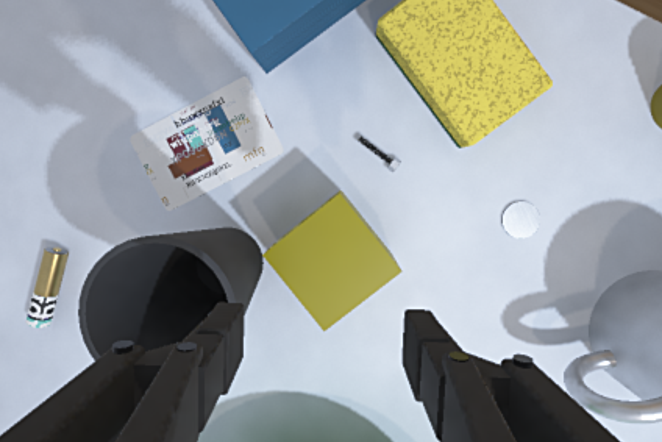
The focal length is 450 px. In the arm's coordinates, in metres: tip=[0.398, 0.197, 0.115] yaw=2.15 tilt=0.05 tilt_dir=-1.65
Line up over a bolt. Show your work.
Bolt: pixel (381, 155)
Going straight down, the gripper lands at: (332, 271)
Offset right in the image ≈ 0.027 m
Offset up in the image ≈ 0.063 m
Image right, in the arm's axes = (cos(yaw), sin(yaw)) = (cos(2.15), sin(2.15)) = (-0.547, 0.837)
Image up, in the arm's axes = (-sin(yaw), cos(yaw)) = (-0.837, -0.547)
Move = offset right × image right + offset up × image up = 0.027 × (-0.547, 0.837) + 0.063 × (-0.837, -0.547) = (-0.068, -0.012) m
Target = tip + move = (0.398, 0.197) + (-0.068, -0.012) = (0.330, 0.185) m
Distance to move = √((-0.068)² + (-0.012)²) = 0.069 m
Lined up to begin with (within 0.02 m)? 0.069 ≥ 0.02, so no
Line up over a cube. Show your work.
Cube: pixel (333, 261)
Going straight down, the gripper lands at: (332, 271)
Offset right in the image ≈ 0.000 m
Offset up in the image ≈ 0.005 m
Image right, in the arm's axes = (cos(yaw), sin(yaw)) = (cos(2.15), sin(2.15)) = (-0.547, 0.837)
Image up, in the arm's axes = (-sin(yaw), cos(yaw)) = (-0.837, -0.547)
Move = offset right × image right + offset up × image up = 0.000 × (-0.547, 0.837) + 0.005 × (-0.837, -0.547) = (-0.004, -0.003) m
Target = tip + move = (0.398, 0.197) + (-0.004, -0.003) = (0.394, 0.194) m
Distance to move = √((-0.004)² + (-0.003)²) = 0.005 m
Lined up to begin with (within 0.02 m)? 0.005 < 0.02, so yes
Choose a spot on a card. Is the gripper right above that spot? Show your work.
Card: pixel (206, 144)
Going straight down, the gripper lands at: (332, 271)
Offset right in the image ≈ -0.084 m
Offset up in the image ≈ 0.067 m
Image right, in the arm's axes = (cos(yaw), sin(yaw)) = (cos(2.15), sin(2.15)) = (-0.547, 0.837)
Image up, in the arm's axes = (-sin(yaw), cos(yaw)) = (-0.837, -0.547)
Move = offset right × image right + offset up × image up = -0.084 × (-0.547, 0.837) + 0.067 × (-0.837, -0.547) = (-0.010, -0.107) m
Target = tip + move = (0.398, 0.197) + (-0.010, -0.107) = (0.388, 0.090) m
Distance to move = √((-0.010)² + (-0.107)²) = 0.107 m
Lined up (within 0.02 m)? 0.107 ≥ 0.02, so no
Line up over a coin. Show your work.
Coin: pixel (520, 219)
Going straight down, the gripper lands at: (332, 271)
Offset right in the image ≈ 0.115 m
Offset up in the image ≈ 0.026 m
Image right, in the arm's axes = (cos(yaw), sin(yaw)) = (cos(2.15), sin(2.15)) = (-0.547, 0.837)
Image up, in the arm's axes = (-sin(yaw), cos(yaw)) = (-0.837, -0.547)
Move = offset right × image right + offset up × image up = 0.115 × (-0.547, 0.837) + 0.026 × (-0.837, -0.547) = (-0.085, 0.082) m
Target = tip + move = (0.398, 0.197) + (-0.085, 0.082) = (0.313, 0.279) m
Distance to move = √((-0.085)² + 0.082²) = 0.118 m
Lined up to begin with (within 0.02 m)? 0.118 ≥ 0.02, so no
